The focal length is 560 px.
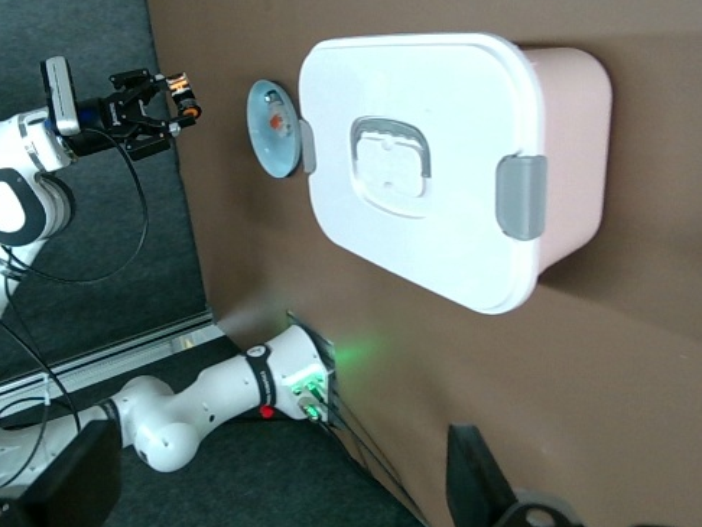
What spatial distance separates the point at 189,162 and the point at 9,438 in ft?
2.92

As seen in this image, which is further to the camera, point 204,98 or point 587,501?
point 204,98

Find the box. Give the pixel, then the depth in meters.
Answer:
[438, 159], 0.485 meters

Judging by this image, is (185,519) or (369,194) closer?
(369,194)

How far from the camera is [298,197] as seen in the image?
1.06 metres

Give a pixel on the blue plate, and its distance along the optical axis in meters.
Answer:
(269, 127), 1.042 meters

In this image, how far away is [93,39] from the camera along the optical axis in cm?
143.7

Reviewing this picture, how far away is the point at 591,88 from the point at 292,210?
0.70 meters

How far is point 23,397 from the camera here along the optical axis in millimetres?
1538

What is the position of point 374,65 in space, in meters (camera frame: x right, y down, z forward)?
(0.022, -0.185, 0.513)

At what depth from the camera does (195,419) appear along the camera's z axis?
1.02 meters

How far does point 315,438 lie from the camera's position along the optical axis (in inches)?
51.65

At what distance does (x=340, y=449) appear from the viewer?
125.9cm

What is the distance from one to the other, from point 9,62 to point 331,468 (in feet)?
4.16

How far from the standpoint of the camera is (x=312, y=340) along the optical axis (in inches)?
46.64

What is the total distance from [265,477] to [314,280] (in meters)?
0.45

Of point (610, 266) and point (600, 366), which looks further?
point (600, 366)

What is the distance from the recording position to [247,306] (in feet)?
4.86

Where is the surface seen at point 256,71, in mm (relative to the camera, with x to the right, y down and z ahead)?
(-183, -372, 1056)
